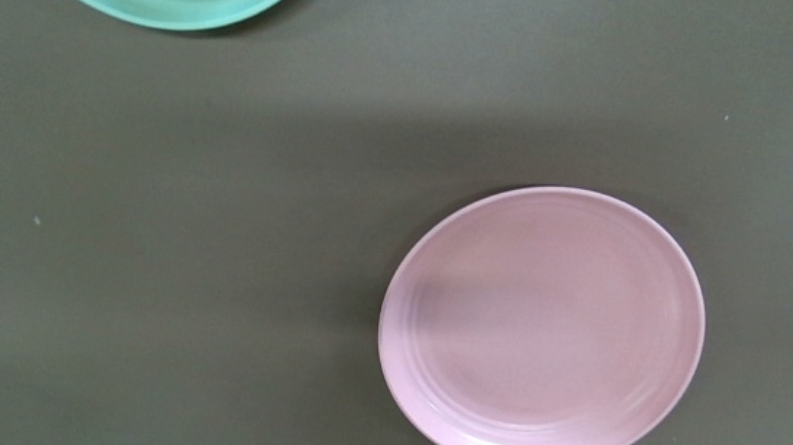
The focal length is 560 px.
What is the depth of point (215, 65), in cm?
31.0
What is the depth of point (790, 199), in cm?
33.0
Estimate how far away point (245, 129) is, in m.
0.32
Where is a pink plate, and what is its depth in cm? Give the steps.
Location: (542, 318)
Edge pixels: (380, 329), (703, 329)
Apparent span = 703 − 380 = 323 px
True span ≈ 19.6 cm
Distance from the camera = focal length × true span / apparent span = 560 × 19.6 / 323 = 34.0 cm
